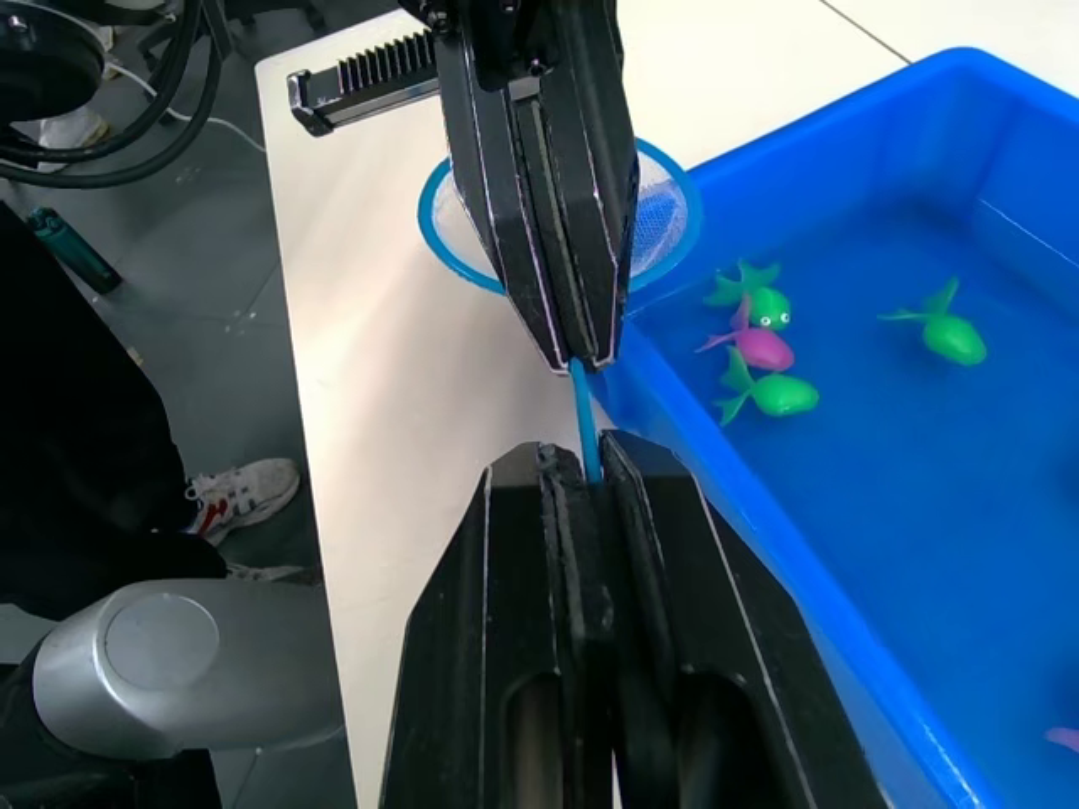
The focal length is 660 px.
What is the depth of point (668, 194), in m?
0.198
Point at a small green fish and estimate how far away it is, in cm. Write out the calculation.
Location: (769, 307)
Edge pixels: (717, 273), (789, 305)
Size in the image = sqrt((789 - 717)**2 + (305 - 273)**2) = 79 px
Real size ~ 3.4 cm
Depth = focal length * real size / size in the image = 660 * 3.4 / 79 = 28.4 cm
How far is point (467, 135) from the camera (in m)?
0.115
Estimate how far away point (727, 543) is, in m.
0.067
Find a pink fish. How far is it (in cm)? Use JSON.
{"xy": [762, 346], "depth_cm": 25.6}
